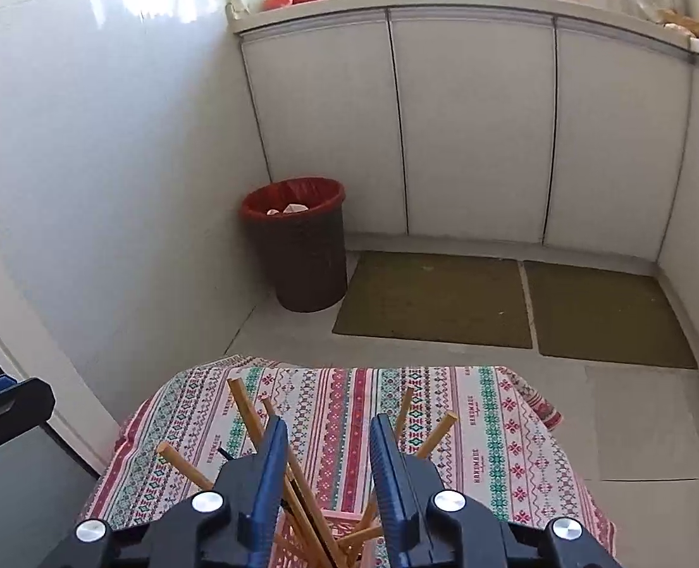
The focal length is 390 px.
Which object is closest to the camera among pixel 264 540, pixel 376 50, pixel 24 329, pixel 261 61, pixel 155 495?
pixel 264 540

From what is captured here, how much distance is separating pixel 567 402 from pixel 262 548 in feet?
2.713

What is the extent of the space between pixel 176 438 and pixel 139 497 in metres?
0.096

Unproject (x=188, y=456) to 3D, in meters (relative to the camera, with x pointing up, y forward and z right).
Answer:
(-0.212, 0.424, -0.202)

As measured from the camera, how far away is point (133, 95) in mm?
585

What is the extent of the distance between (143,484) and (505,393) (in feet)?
1.538

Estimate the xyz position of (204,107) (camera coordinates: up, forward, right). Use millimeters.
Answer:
(421, 802, -327)

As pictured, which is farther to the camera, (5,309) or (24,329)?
(24,329)

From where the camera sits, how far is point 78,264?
51.0cm

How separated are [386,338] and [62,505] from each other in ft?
2.504

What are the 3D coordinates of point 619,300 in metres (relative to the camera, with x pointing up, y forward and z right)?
(-0.020, 0.940, 0.788)

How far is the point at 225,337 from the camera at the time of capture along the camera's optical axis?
0.951 m

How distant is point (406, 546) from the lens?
0.066 metres

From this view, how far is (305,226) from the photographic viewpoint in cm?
89.0

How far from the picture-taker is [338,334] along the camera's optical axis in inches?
37.98

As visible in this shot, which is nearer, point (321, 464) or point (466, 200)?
point (321, 464)

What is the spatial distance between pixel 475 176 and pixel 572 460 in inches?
28.73

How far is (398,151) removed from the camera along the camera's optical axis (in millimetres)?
1000

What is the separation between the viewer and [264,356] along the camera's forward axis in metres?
0.931

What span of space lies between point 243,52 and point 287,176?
1.306 ft

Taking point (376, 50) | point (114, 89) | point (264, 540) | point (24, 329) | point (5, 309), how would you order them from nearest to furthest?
point (264, 540), point (5, 309), point (24, 329), point (114, 89), point (376, 50)

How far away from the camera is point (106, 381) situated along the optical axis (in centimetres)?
56.6

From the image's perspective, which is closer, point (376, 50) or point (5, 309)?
point (5, 309)
